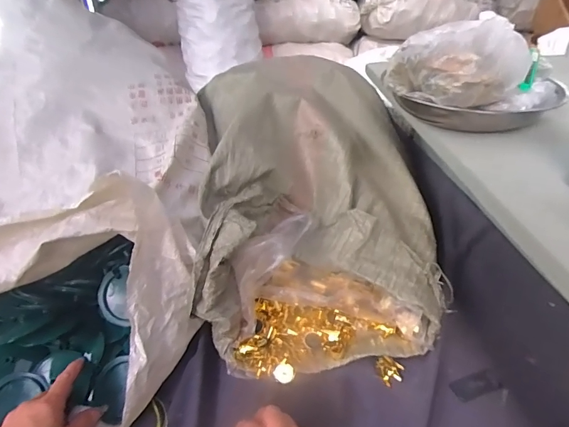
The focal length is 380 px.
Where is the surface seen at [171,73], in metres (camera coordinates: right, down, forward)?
(-0.243, -0.300, 0.803)

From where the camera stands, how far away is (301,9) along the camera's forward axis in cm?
227.9

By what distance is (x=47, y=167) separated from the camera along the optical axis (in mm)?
675

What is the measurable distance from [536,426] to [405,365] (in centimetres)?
14.0

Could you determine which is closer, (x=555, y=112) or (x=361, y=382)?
(x=361, y=382)

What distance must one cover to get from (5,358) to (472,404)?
561 mm

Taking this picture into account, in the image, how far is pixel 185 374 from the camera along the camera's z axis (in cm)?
47.0

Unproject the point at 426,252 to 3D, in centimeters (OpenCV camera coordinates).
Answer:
(20.4, 5.7, 56.9)

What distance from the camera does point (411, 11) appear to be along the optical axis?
230.0 cm

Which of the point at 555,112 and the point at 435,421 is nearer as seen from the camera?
the point at 435,421

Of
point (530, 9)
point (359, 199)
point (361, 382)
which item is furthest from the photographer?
point (530, 9)

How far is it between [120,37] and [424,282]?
30.00 inches

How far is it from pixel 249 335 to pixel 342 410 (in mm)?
138

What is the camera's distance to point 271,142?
59.7 cm

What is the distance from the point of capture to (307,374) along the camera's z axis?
0.480m

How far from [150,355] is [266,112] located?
387 mm

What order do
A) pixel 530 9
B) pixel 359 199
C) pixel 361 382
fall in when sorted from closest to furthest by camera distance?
1. pixel 361 382
2. pixel 359 199
3. pixel 530 9

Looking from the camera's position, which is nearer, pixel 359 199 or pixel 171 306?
pixel 171 306

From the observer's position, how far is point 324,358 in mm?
491

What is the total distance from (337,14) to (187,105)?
6.431ft

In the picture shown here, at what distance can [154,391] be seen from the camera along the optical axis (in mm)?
438

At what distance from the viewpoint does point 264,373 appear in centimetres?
47.5

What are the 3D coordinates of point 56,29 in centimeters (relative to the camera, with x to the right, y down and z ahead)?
(-47.1, -38.0, 75.5)
